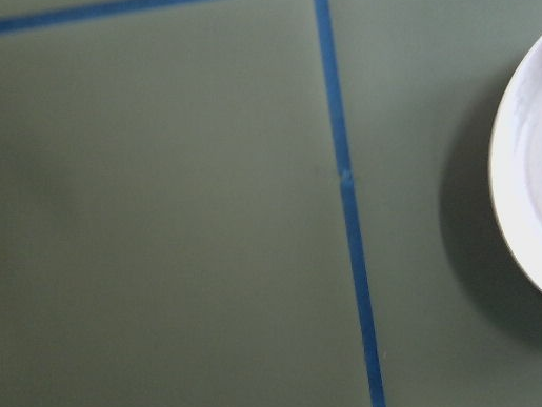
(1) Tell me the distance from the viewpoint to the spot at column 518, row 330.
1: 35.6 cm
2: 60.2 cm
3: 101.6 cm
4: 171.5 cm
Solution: 1
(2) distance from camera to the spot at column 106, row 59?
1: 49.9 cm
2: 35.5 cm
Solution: 2
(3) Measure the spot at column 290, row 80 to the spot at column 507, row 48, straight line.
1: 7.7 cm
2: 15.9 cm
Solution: 2
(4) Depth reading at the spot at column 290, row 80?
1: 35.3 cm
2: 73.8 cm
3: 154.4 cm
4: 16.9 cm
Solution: 1
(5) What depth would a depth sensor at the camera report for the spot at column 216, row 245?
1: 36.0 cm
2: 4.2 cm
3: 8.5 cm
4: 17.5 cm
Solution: 1
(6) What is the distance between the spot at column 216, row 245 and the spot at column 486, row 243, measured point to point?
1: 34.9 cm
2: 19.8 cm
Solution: 2
